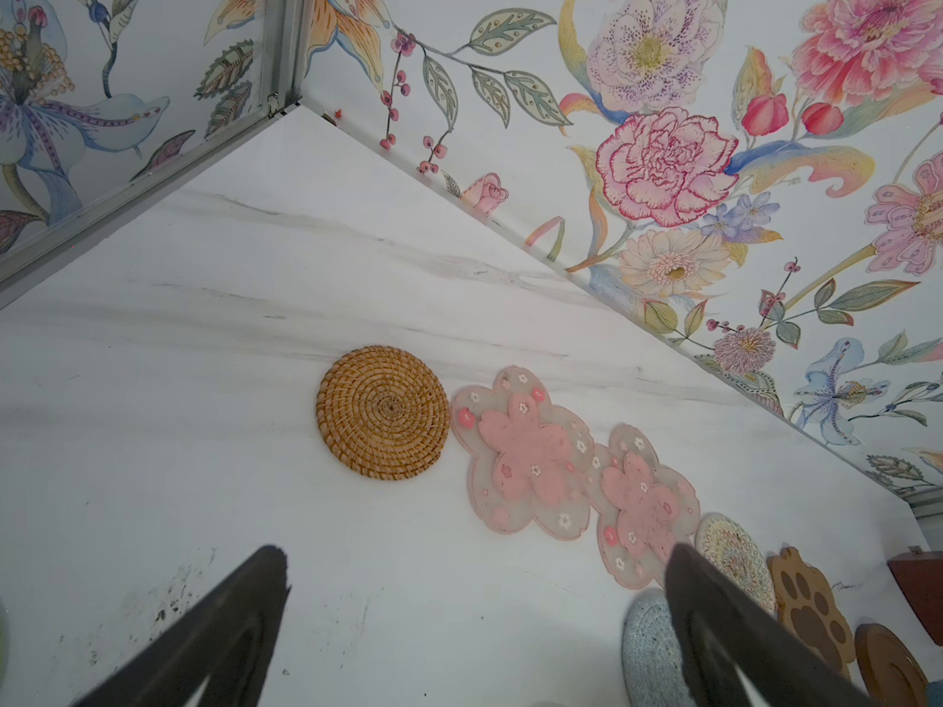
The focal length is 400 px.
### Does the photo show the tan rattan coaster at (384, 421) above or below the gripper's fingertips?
above

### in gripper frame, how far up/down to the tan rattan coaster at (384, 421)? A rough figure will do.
down: 10 centimeters

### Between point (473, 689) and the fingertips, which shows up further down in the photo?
point (473, 689)

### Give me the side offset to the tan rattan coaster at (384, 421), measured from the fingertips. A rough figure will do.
left: 7 centimeters

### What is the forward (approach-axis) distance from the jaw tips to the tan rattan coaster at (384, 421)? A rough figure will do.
19 centimeters

